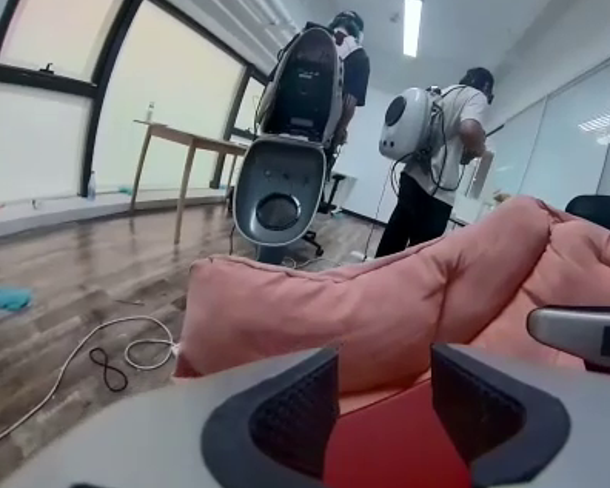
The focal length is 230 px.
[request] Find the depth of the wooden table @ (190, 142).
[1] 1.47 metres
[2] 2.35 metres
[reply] [1]
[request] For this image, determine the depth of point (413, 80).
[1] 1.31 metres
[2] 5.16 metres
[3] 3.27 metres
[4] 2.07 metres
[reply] [3]
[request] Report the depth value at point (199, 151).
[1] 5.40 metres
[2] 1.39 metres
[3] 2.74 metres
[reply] [3]
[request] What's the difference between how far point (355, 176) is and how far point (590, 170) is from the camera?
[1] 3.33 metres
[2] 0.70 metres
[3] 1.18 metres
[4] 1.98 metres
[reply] [1]
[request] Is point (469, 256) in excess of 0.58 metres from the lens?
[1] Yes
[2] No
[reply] [2]
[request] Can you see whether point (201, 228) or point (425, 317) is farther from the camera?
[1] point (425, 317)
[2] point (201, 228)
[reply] [2]
